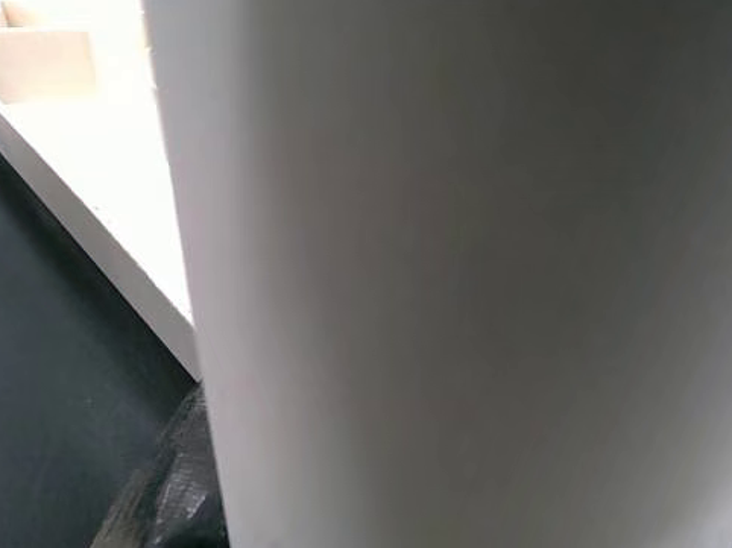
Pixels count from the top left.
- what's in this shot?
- A blurry, plain grey surface very close to the camera blocks most of the view, leaving a strip on the left with an overexposed pale area, a dark flat surface and something black and shiny at the bottom.
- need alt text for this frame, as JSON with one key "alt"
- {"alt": "Blurry grey surface filling most of the view, with a bright area and a dark surface at the left"}
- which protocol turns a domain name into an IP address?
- DNS
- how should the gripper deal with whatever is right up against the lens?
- back off slowly before moving sideways
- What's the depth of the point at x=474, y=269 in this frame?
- 4.5 cm
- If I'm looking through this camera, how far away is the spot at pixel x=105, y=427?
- 19.5 cm
